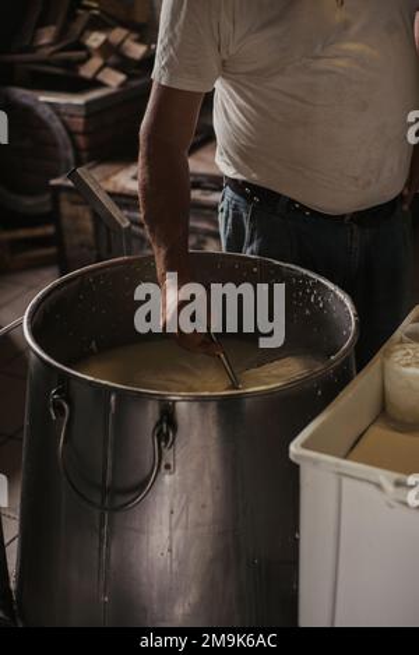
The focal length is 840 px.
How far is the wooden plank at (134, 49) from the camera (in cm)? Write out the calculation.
Edge pixels: (121, 45), (148, 55)
True size ≈ 15.2 cm
Size in pixels = sqrt((148 - 121)^2 + (55 - 45)^2) = 29 px
Distance = focal length * true size / size in pixels = 840 * 15.2 / 29 = 440.3 cm
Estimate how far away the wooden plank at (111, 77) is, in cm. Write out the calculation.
Edge pixels: (98, 71), (124, 83)
True size ≈ 14.2 cm
Size in pixels = sqrt((124 - 98)^2 + (83 - 71)^2) = 29 px
Distance = focal length * true size / size in pixels = 840 * 14.2 / 29 = 411.3 cm
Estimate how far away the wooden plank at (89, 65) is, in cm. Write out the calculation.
Edge pixels: (99, 56), (81, 77)
True size ≈ 13.9 cm
Size in pixels = sqrt((99 - 81)^2 + (77 - 56)^2) = 28 px
Distance = focal length * true size / size in pixels = 840 * 13.9 / 28 = 417.0 cm
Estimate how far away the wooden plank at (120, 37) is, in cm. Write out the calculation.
Edge pixels: (123, 28), (110, 44)
True size ≈ 11.0 cm
Size in pixels = sqrt((123 - 110)^2 + (44 - 28)^2) = 21 px
Distance = focal length * true size / size in pixels = 840 * 11.0 / 21 = 440.0 cm
